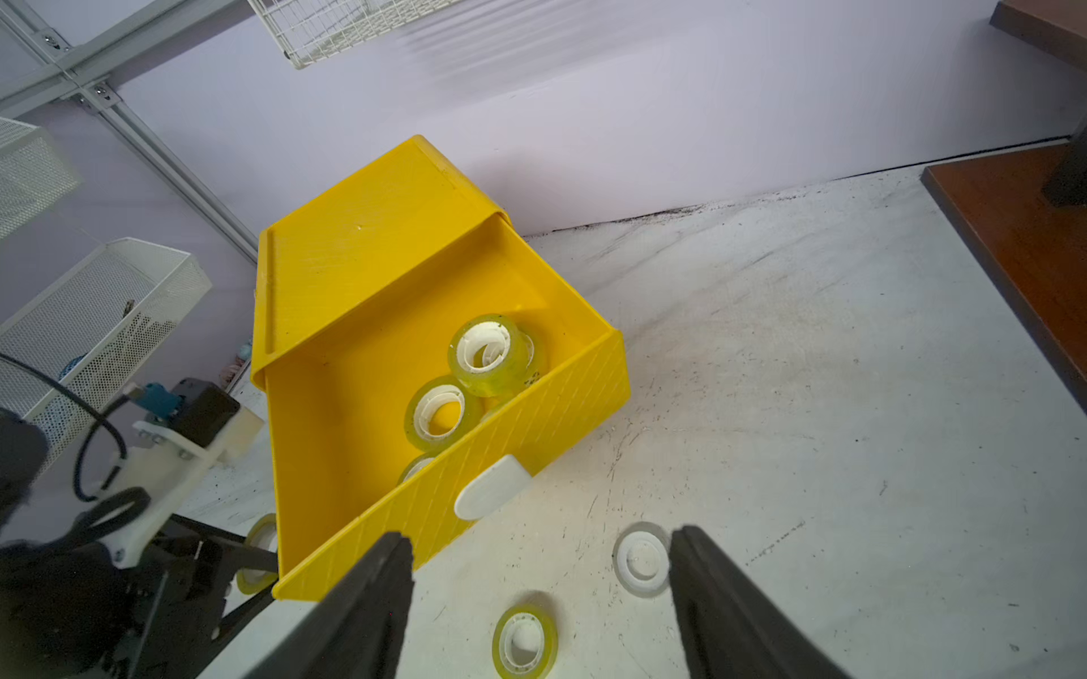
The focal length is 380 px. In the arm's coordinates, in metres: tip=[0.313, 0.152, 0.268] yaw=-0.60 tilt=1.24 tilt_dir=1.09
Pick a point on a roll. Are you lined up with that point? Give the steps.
Roll: at (526, 635)
Spot straight below the gripper: (654, 658)
Offset right in the picture ~ -0.094 m
Offset up in the picture ~ 0.016 m
Picture right, in the arm's axes = (cos(yaw), sin(yaw)) = (cos(-0.60), sin(-0.60)) = (0.825, -0.565)
Picture up, in the arm's axes = (-sin(yaw), cos(yaw)) = (0.565, 0.825)
Move = offset right * picture right + offset up * picture up = -0.094 * (0.825, -0.565) + 0.016 * (0.565, 0.825) = (-0.069, 0.066) m
New position = tip + move = (0.313, 0.152) + (-0.069, 0.066) = (0.244, 0.218) m
Length of the move = sqrt((-0.069)**2 + 0.066**2) = 0.095 m
Lined up (within 0.02 m)? 0.095 >= 0.02, so no
